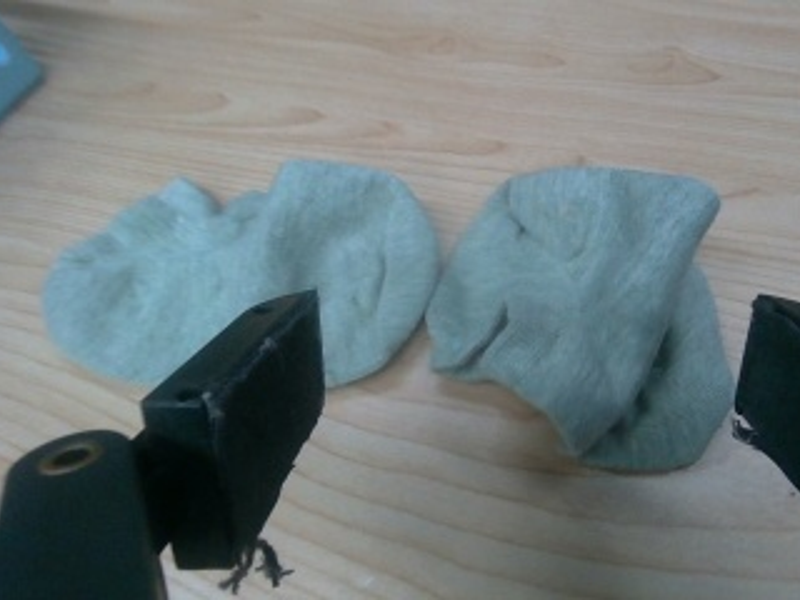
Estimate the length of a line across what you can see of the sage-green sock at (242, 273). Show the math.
True size ≈ 13.5 cm
Edge pixels: (51, 273), (436, 273)
Size in the image = 436 - 51 = 385 px
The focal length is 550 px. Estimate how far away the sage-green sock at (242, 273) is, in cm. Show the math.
Depth = focal length × true size / size in the image = 550 × 13.5 / 385 = 19.3 cm
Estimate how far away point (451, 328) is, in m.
0.170
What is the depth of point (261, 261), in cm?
17.5
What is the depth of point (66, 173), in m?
0.235
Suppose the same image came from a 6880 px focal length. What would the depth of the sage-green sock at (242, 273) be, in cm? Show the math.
Depth = focal length × true size / size in the image = 6880 × 13.5 / 385 = 241.2 cm
